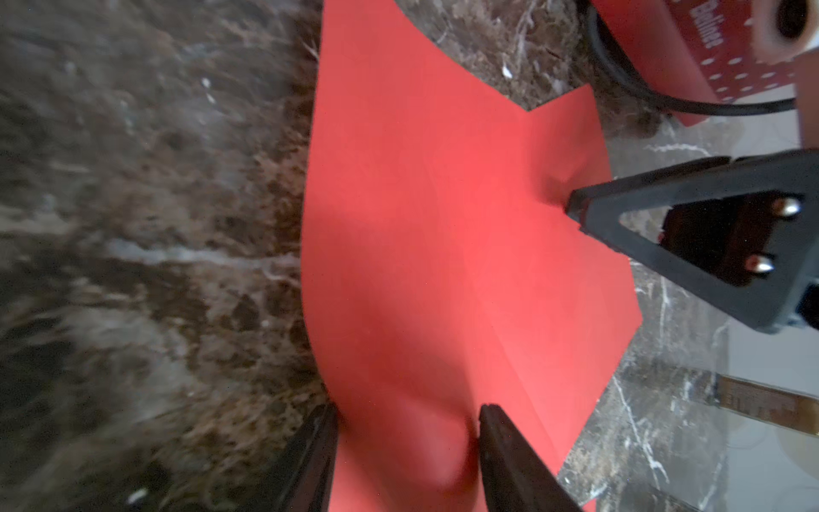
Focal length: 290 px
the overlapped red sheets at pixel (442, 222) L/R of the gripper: right
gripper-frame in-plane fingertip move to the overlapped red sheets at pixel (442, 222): right: 1 centimeter; up: 5 centimeters
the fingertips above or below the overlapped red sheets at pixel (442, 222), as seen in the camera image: below
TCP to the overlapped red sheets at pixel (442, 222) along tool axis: 5 centimeters
